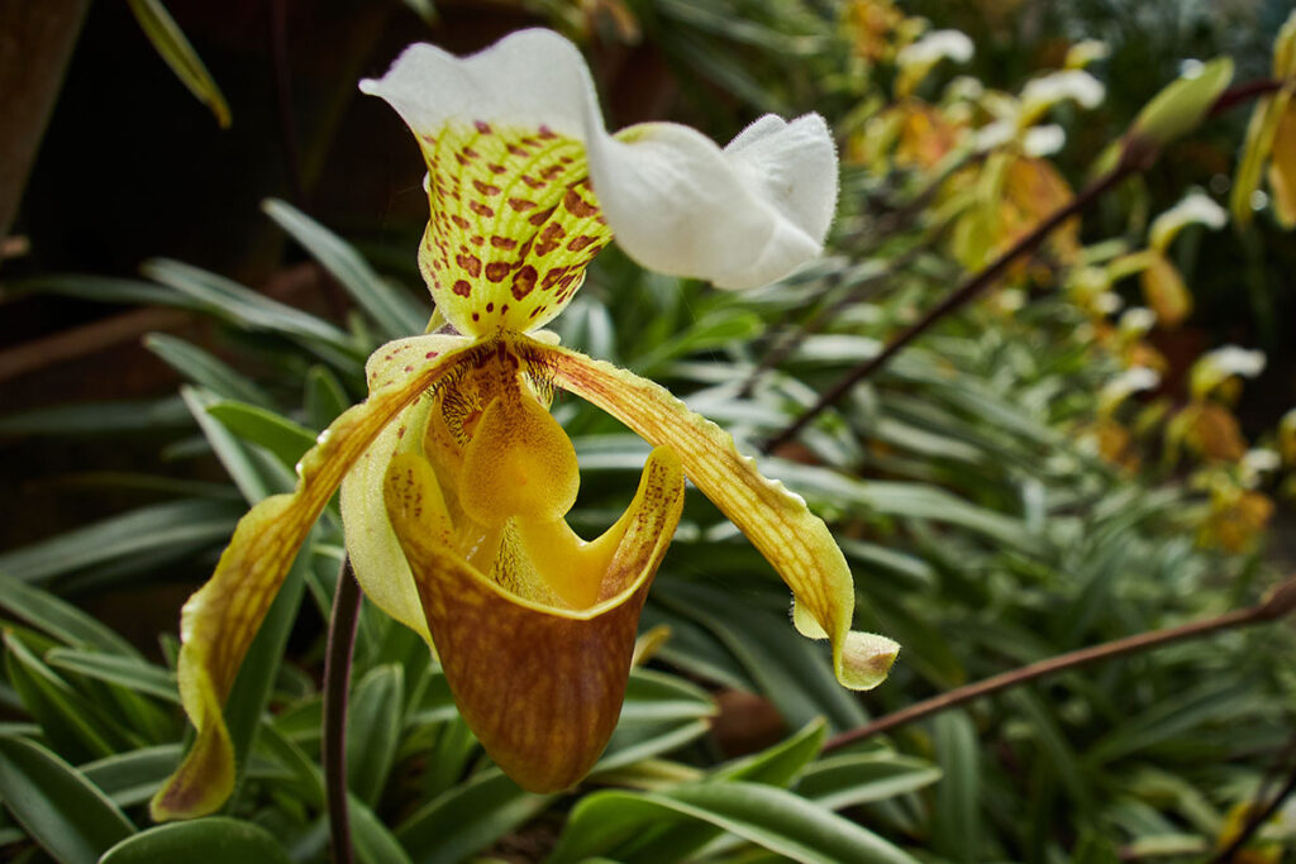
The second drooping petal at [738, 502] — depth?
Looks like 15.0 centimeters.
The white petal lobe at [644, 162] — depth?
Looks like 10.6 centimeters.
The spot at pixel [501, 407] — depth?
Looks like 15.6 centimeters.
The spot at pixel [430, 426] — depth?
Looks like 15.6 centimeters.
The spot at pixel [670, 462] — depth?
Looks like 14.9 centimeters.
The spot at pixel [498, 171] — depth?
Looks like 12.8 centimeters.
